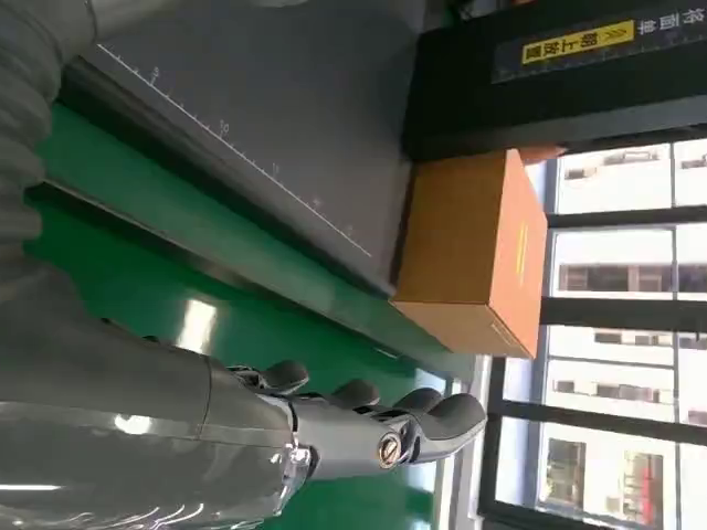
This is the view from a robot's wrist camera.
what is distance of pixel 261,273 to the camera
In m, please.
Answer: 0.370 m
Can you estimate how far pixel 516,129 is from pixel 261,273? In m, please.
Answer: 0.268 m
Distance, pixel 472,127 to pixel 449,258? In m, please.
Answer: 0.131 m
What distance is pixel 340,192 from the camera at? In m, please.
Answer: 0.406 m
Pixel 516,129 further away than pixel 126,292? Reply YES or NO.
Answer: YES
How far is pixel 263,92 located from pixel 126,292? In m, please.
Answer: 0.159 m
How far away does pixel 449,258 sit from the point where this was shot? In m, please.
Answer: 0.489 m
